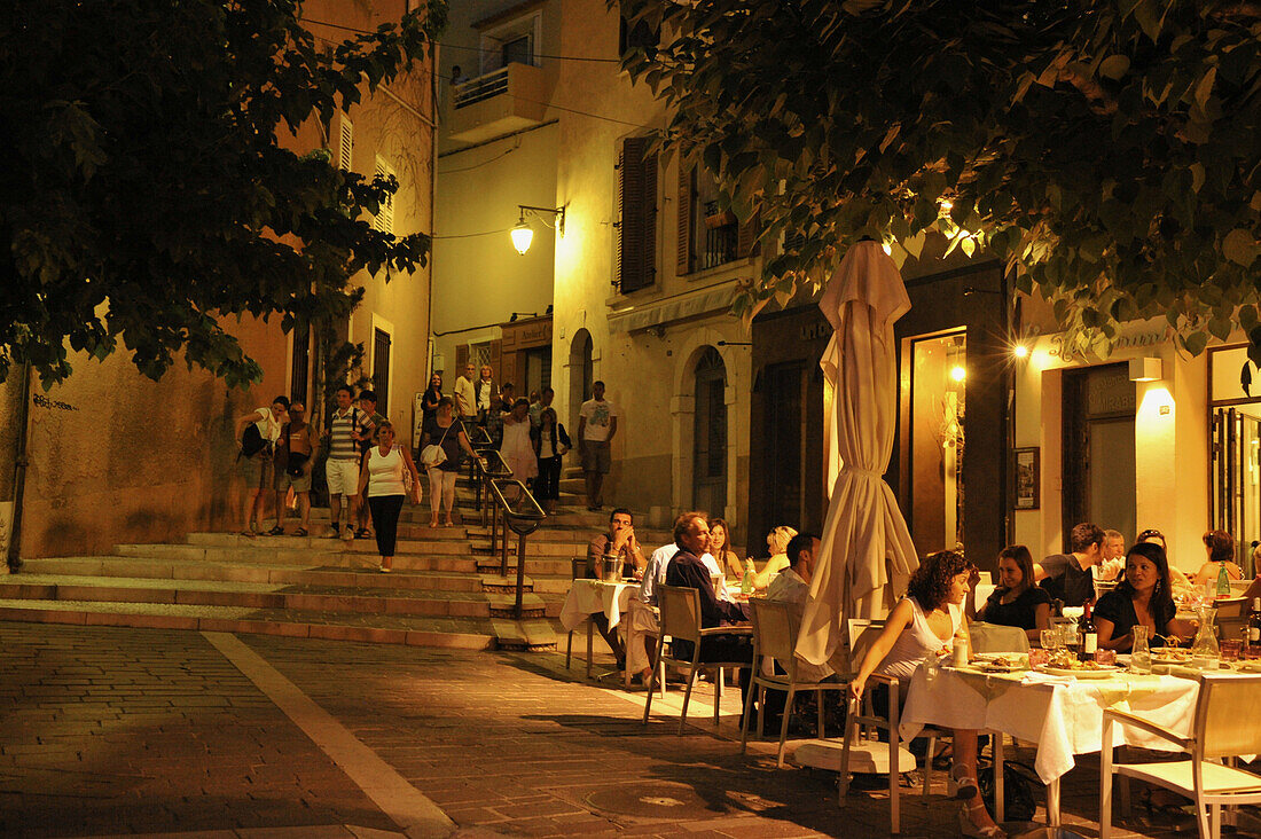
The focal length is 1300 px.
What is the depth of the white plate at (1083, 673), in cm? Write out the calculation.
Edges: (1040, 670), (1117, 672)
Actual span ≈ 35.4 cm
Apparent span = √((1117 - 1040)² + (672 - 670)²) = 77 px
Depth = focal length · actual span / apparent span = 1300 · 35.4 / 77 = 597.7 cm
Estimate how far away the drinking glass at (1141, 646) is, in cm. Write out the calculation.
Edges: (1142, 625), (1140, 674)
Actual span ≈ 24.1 cm
Apparent span = √((1142 - 1140)² + (674 - 625)²) = 49 px
Depth = focal length · actual span / apparent span = 1300 · 24.1 / 49 = 639.4 cm
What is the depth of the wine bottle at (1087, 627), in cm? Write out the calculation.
Edges: (1086, 601), (1088, 660)
Actual span ≈ 30.3 cm
Apparent span = √((1088 - 1086)² + (660 - 601)²) = 59 px
Depth = focal length · actual span / apparent span = 1300 · 30.3 / 59 = 667.6 cm
